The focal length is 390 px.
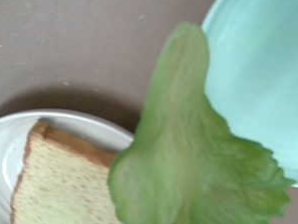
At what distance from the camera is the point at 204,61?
5.40 inches

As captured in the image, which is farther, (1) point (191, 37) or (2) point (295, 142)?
(2) point (295, 142)

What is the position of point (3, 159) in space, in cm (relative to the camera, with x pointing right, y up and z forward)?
(-12.6, -4.2, 34.5)

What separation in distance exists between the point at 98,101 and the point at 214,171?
0.636 ft

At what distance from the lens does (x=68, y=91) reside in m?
0.318

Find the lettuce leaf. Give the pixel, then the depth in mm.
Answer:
(194, 203), 136 mm

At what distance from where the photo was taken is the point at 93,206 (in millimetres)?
347

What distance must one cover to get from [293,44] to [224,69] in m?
0.050

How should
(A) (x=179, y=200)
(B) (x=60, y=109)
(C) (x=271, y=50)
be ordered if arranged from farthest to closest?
1. (B) (x=60, y=109)
2. (C) (x=271, y=50)
3. (A) (x=179, y=200)

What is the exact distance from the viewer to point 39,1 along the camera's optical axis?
0.280m

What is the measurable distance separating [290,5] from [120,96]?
5.60 inches

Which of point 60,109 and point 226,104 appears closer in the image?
point 226,104

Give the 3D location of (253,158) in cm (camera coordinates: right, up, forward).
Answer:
(3.9, -1.7, 14.1)

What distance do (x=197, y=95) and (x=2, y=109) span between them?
0.798 feet

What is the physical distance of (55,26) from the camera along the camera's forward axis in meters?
0.289

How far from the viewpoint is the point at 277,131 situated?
30.4 centimetres

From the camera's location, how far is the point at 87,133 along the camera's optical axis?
31.9 cm

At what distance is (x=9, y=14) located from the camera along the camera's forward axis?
0.947 ft
